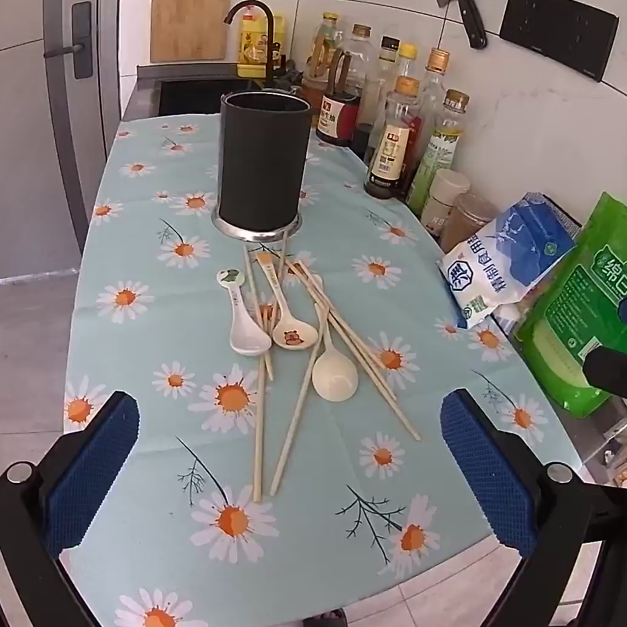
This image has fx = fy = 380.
If you covered the left half of this photo with your hand, would most of the pale blue daisy-print cloth at (x=178, y=556) still be visible? no
If the camera had to face away from the pale blue daisy-print cloth at (x=178, y=556), which way would it rotate, right or left? right
